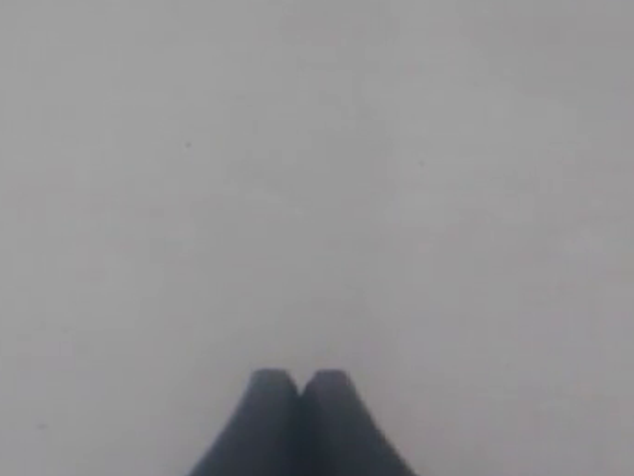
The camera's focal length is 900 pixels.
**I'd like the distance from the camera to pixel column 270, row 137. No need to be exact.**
That's 30cm.

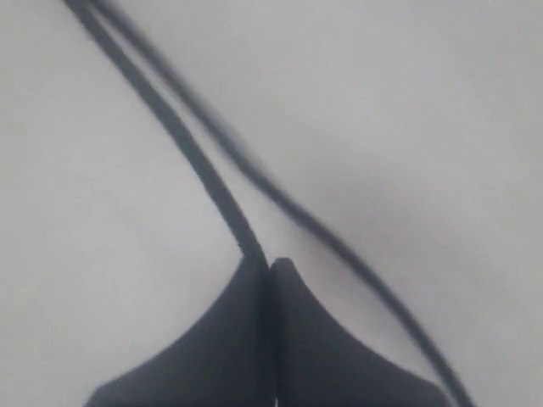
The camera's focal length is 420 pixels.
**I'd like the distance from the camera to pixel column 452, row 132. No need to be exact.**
That's 19cm.

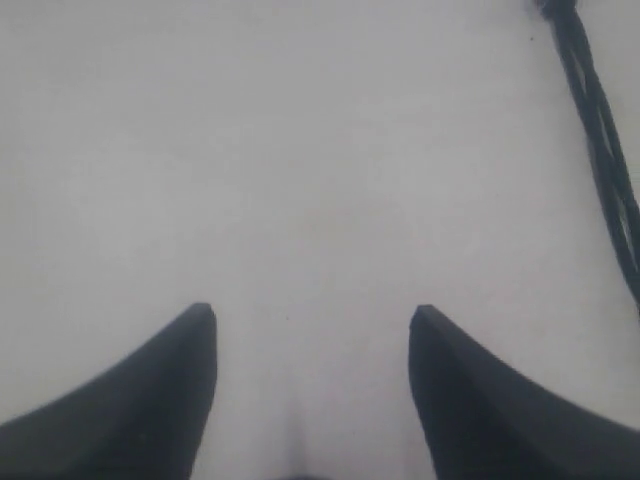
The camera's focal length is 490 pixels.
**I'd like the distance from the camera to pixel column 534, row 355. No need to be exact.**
That's 28cm.

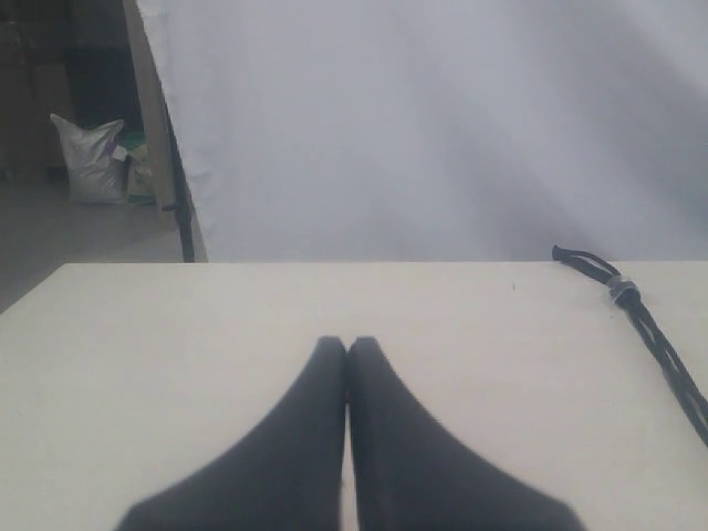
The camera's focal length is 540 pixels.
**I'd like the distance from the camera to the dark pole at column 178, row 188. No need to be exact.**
That's 97cm.

